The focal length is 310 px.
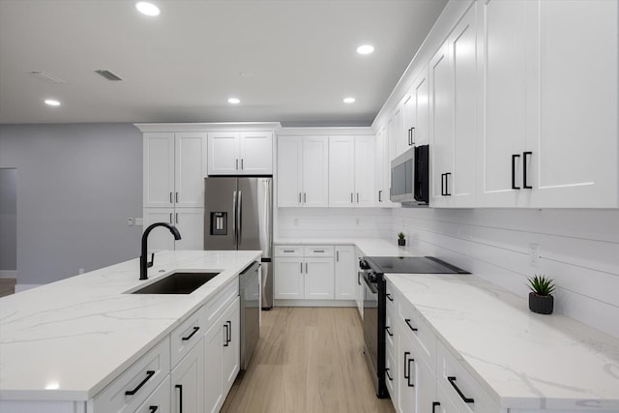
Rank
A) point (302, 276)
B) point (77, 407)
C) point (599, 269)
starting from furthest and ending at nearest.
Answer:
point (302, 276) > point (599, 269) > point (77, 407)

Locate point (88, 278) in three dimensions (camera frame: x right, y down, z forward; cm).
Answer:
(-137, 44, 195)

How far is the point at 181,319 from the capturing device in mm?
1326

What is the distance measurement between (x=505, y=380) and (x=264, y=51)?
2.76 metres

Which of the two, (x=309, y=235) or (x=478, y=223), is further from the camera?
(x=309, y=235)

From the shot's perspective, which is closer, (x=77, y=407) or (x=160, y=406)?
(x=77, y=407)

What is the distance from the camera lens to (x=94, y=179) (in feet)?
16.9

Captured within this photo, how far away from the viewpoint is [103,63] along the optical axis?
2967mm

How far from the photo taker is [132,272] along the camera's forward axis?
83.8 inches

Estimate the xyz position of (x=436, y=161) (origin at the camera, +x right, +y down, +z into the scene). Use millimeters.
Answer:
(833, -298, 2062)

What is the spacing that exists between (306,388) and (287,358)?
1.64 feet

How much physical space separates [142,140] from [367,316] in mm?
4368

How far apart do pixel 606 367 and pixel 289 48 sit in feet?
8.93

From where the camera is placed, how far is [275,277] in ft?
14.3

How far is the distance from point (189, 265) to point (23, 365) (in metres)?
1.49

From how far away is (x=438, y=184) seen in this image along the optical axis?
2059 mm

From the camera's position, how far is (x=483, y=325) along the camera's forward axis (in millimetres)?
1246

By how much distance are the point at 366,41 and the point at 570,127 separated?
2.00 m

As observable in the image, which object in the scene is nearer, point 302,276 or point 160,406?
point 160,406

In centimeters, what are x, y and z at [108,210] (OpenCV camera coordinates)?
(-329, 6, 516)

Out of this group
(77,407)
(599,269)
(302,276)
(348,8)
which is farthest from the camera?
(302,276)

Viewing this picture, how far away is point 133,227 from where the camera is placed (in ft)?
16.9

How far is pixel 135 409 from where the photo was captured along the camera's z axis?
1041mm
